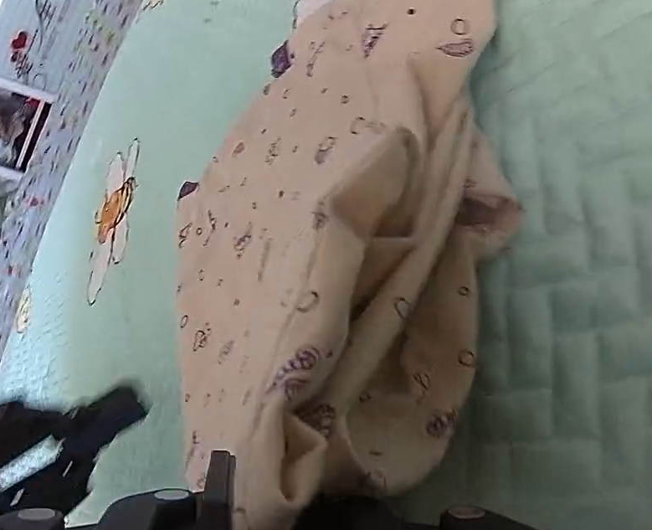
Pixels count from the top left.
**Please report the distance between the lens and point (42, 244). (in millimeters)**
Point (42, 244) is at a depth of 975 millimeters.

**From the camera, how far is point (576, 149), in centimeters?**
The distance from the camera to point (576, 149) is 19 centimeters.

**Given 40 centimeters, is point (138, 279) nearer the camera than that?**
no

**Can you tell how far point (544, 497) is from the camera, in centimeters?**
In camera coordinates, point (544, 497) has a depth of 16 centimeters.

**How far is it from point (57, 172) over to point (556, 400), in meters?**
Point (57, 172) and point (556, 400) sit about 1.09 meters from each other.

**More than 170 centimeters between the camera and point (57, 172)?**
no

